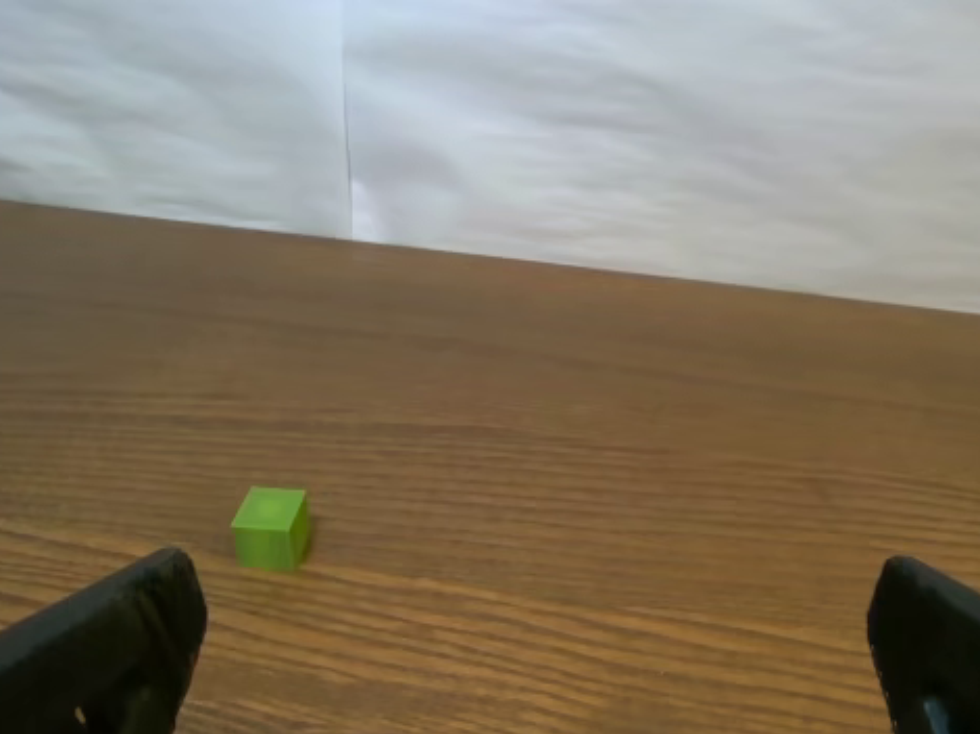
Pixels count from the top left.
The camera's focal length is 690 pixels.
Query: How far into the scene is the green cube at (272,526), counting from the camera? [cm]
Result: Roughly 30.7 cm
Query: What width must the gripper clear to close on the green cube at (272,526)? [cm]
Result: Roughly 3.3 cm
